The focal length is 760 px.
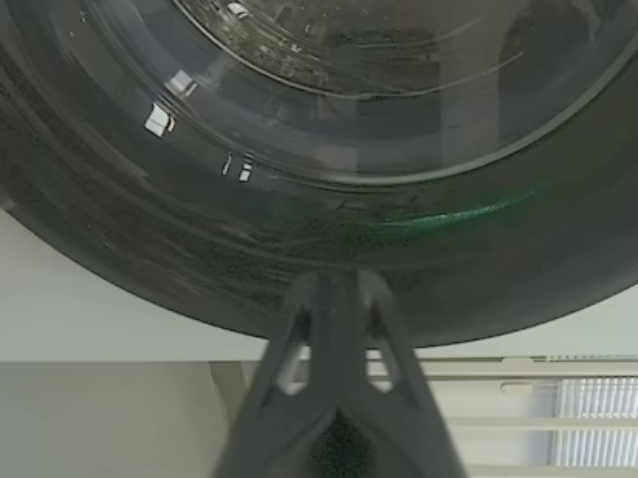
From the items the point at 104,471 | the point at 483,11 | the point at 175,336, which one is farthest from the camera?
the point at 104,471

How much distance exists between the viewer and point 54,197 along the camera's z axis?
0.40 metres

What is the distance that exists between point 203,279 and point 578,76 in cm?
22.7

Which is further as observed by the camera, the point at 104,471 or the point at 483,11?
the point at 104,471

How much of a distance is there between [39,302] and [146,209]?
145mm

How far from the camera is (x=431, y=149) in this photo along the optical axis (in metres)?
0.41

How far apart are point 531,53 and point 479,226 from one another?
0.10 metres

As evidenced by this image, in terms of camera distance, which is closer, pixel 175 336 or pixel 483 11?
pixel 483 11

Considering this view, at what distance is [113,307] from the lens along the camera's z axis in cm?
50.5

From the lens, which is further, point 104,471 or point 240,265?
point 104,471

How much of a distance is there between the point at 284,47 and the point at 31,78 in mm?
131

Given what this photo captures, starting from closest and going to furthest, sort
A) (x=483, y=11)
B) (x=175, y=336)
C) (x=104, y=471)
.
1. (x=483, y=11)
2. (x=175, y=336)
3. (x=104, y=471)

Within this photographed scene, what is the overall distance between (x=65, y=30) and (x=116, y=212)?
100mm

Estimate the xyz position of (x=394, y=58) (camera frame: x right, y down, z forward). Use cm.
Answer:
(4.2, -9.8, 40.1)

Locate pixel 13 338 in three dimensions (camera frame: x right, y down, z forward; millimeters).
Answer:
(-209, 68, 532)

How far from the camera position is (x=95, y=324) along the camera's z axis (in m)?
0.52

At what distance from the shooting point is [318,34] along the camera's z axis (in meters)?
0.40

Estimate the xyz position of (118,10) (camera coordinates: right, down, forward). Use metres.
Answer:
(-0.106, -0.123, 0.395)

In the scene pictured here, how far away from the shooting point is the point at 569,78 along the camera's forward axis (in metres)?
0.37

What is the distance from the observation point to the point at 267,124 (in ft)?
1.40

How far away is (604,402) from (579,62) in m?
1.45

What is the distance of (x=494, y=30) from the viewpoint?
378 mm

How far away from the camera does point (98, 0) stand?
39.0cm
